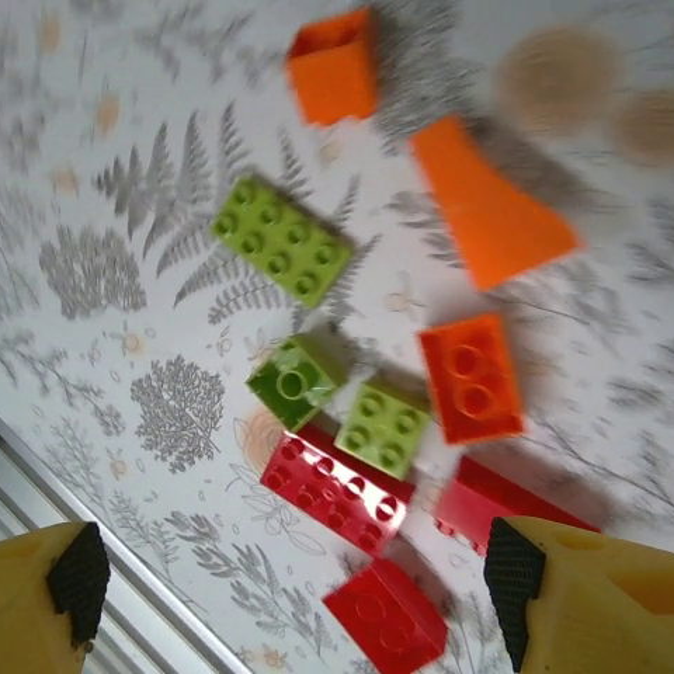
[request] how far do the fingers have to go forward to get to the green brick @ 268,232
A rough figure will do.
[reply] 0.18 m.
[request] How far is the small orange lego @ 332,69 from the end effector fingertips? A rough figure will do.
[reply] 0.19 m.
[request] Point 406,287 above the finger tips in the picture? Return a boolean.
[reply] True.
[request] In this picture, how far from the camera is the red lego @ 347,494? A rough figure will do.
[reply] 0.24 m.
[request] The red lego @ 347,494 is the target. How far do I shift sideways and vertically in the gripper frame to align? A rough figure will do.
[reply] Right: 0.02 m and down: 0.09 m.
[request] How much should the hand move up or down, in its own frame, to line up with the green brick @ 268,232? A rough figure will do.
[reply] Up: 0.01 m.
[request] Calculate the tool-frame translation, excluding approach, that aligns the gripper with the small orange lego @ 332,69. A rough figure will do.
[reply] Right: 0.02 m and up: 0.08 m.
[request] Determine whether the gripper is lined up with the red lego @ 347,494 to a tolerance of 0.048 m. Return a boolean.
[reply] False
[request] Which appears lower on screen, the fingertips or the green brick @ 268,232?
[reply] The fingertips.
